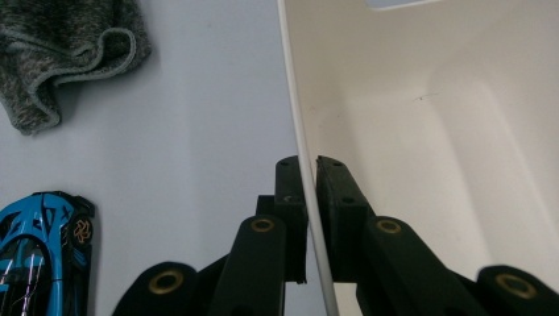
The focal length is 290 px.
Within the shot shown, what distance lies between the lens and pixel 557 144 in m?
0.190

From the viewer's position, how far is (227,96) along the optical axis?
0.787 ft

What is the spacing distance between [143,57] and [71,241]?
0.153 meters

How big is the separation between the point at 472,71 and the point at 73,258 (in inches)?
12.38

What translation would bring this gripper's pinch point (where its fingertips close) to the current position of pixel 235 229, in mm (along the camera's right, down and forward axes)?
(-41, 47, 100)

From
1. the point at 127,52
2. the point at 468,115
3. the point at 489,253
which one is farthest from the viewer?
the point at 127,52

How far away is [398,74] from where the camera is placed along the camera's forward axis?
0.712 feet

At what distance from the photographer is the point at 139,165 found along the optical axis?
0.747 feet

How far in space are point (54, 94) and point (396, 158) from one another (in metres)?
0.281

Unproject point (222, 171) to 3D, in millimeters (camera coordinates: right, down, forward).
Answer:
(-44, 11, 224)

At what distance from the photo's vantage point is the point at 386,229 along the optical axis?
0.223 feet

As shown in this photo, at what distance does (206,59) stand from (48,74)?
0.115m

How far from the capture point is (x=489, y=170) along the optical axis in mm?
205

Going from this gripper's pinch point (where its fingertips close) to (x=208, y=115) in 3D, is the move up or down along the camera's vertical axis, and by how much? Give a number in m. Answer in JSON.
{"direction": "up", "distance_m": 0.042}

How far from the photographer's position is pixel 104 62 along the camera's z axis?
23.6 cm

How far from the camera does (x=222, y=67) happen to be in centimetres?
24.7

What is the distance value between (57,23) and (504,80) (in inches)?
13.54

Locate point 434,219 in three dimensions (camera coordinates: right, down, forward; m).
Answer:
(0.108, 0.043, 0.199)

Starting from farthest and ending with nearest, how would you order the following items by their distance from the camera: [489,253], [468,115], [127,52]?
[127,52] > [468,115] > [489,253]

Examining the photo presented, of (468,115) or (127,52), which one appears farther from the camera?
(127,52)

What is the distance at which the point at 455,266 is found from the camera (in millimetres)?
190

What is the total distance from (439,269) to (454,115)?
0.197m

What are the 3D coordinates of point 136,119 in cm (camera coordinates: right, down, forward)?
(-11.9, -3.2, 23.8)

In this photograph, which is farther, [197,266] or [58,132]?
[58,132]

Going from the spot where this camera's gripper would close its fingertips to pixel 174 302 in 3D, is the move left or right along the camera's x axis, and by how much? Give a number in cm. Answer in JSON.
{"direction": "left", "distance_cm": 2.7}

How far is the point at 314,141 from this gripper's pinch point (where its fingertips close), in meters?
0.108

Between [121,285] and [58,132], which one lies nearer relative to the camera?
[121,285]
